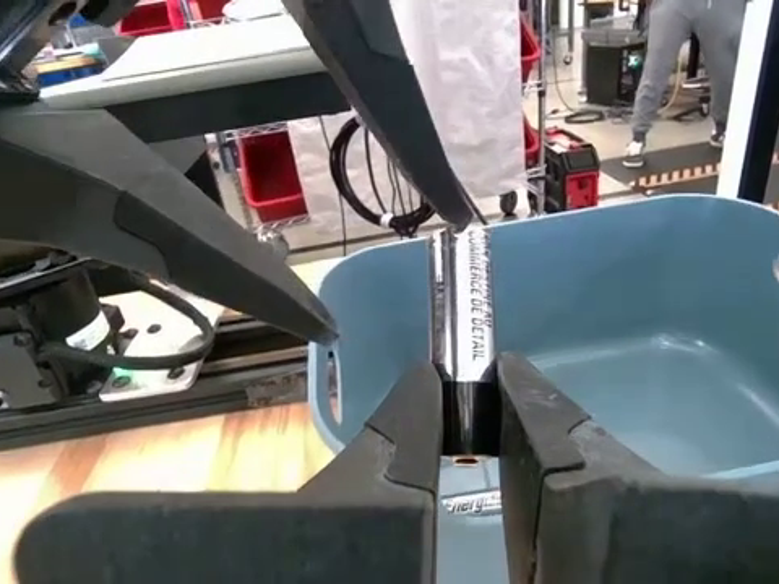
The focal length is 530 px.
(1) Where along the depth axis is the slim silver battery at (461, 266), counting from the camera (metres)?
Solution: About 0.114 m.
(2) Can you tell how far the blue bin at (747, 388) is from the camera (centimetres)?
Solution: About 24.2 cm.
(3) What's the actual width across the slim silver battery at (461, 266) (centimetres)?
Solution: About 1.3 cm.
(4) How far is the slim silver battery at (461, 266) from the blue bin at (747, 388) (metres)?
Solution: About 0.202 m.
